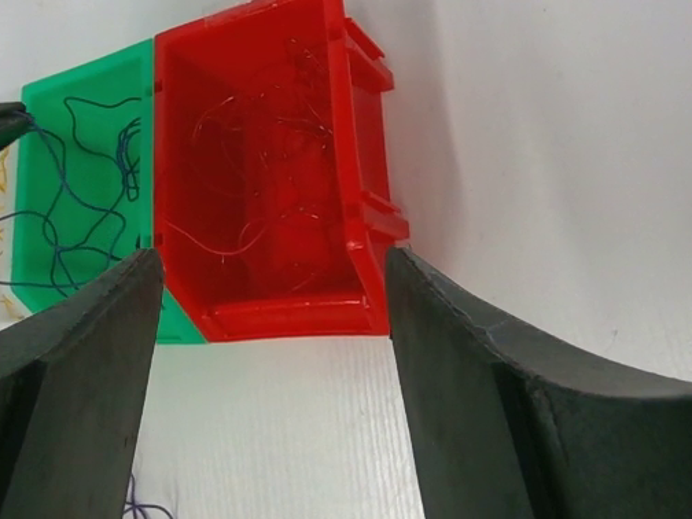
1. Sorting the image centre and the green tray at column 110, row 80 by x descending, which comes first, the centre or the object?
the centre
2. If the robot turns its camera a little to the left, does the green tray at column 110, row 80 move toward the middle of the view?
yes
